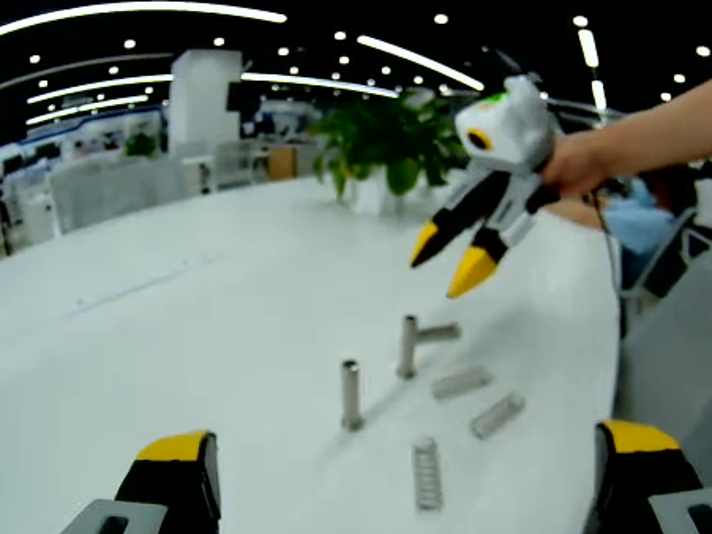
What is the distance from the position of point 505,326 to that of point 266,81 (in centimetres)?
651.3

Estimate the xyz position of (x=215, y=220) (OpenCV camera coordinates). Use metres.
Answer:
(-0.341, -0.112, 0.756)

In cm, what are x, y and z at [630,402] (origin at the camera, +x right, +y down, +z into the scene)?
(26.8, 13.5, 22.9)

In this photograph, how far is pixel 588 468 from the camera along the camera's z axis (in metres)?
0.165

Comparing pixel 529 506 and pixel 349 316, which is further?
pixel 349 316

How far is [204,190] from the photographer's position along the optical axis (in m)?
2.900

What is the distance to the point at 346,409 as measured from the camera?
0.720 ft

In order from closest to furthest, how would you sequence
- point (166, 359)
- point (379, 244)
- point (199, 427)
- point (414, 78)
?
1. point (199, 427)
2. point (166, 359)
3. point (379, 244)
4. point (414, 78)

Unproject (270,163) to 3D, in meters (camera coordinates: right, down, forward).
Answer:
(-1.121, -1.323, 4.096)

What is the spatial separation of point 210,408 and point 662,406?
0.387m

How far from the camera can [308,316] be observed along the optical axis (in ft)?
1.224

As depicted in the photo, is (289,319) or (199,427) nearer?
(199,427)

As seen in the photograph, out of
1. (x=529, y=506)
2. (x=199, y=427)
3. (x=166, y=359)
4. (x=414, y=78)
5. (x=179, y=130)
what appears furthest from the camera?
(x=414, y=78)

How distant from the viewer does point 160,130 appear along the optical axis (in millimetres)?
5022

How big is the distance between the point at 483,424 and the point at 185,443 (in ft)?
0.690

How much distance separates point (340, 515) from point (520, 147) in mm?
304

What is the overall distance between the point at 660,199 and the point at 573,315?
2.704ft

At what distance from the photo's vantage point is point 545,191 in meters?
0.258

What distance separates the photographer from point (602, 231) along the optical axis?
0.784 meters

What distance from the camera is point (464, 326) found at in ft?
1.158

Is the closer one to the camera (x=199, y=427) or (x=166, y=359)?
(x=199, y=427)

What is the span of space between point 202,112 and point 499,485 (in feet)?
18.713

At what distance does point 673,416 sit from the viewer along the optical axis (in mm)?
159
